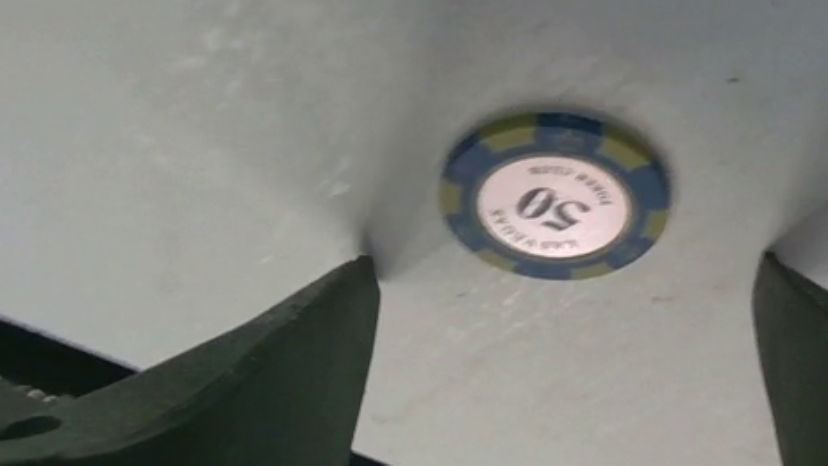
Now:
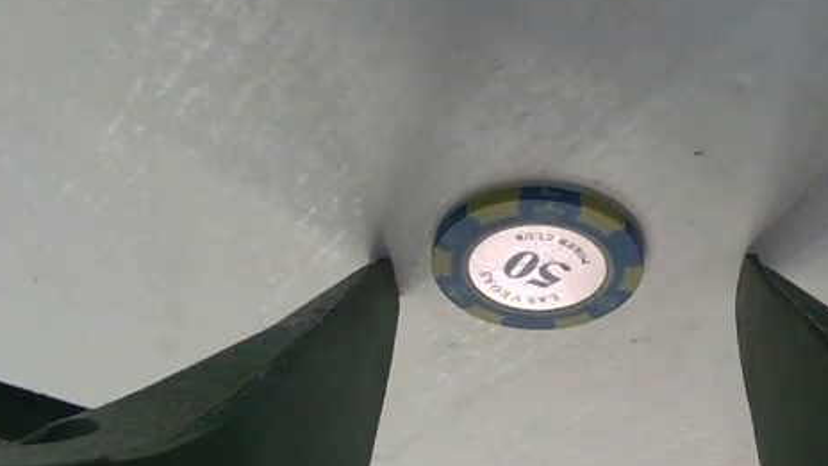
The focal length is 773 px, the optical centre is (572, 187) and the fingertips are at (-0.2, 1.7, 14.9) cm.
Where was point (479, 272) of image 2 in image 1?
[489, 210]
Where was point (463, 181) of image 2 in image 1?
[475, 103]
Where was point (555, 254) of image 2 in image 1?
[573, 192]
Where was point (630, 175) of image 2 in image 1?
[658, 104]
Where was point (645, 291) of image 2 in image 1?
[668, 243]
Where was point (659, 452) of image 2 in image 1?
[679, 428]
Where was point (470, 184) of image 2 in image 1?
[483, 108]
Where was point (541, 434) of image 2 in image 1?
[554, 401]
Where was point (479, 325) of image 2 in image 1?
[489, 274]
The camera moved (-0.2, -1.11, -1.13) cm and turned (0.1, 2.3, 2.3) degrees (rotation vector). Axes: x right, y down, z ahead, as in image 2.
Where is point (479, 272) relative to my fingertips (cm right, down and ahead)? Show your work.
In image 1: (489, 210)
Lens distortion: small
Corrected for the turn = (489, 210) rotated by (-0.1, -2.3, -2.3) degrees = (458, 215)
Shift in y = 215 - 272 = -57 px
Pixels from centre = 215 - 187 = 28 px
Depth = (focal length * move down - pixels from centre * move ahead) / shift = (773 * (-1.11) - 28 * (-1.13)) / (-57) = (-858.03 - (-31.64)) / (-57) = -826.39 / (-57) = 14.5 cm
Right of the camera = (x - centre x) * depth / focal length = (479 - 572) * 14.5 / 773 = -1.7 cm
Down from the camera = (y - centre y) * depth / focal length = (272 - 187) * 14.5 / 773 = 1.6 cm
From the fingertips = (right, down, depth) - fingertips = (-1.7, 1.6, 14.5) - (-0.2, 1.7, 14.9) = (-1.5, -0.1, -0.4) cm
Would the fingertips close on that exact spot? yes
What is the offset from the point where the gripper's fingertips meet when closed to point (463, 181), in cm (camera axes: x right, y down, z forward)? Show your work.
In image 1: (475, 103)
Lens distortion: small
Corrected for the turn = (475, 103) rotated by (-0.1, -2.3, -2.3) degrees = (440, 108)
Shift in y = 108 - 181 = -73 px
Pixels from centre = 108 - 187 = -79 px
Depth = (focal length * move down - pixels from centre * move ahead) / shift = (773 * (-1.11) - (-79) * (-1.13)) / (-73) = (-858.03 - 89.27) / (-73) = -947.3 / (-73) = 13.0 cm
Right of the camera = (x - centre x) * depth / focal length = (463 - 572) * 13.0 / 773 = -1.8 cm
Down from the camera = (y - centre y) * depth / focal length = (181 - 187) * 13.0 / 773 = -0.1 cm
From the fingertips = (right, down, depth) - fingertips = (-1.8, -0.1, 13.0) - (-0.2, 1.7, 14.9) = (-1.6, -1.8, -1.9) cm
Would the fingertips close on that exact spot? no
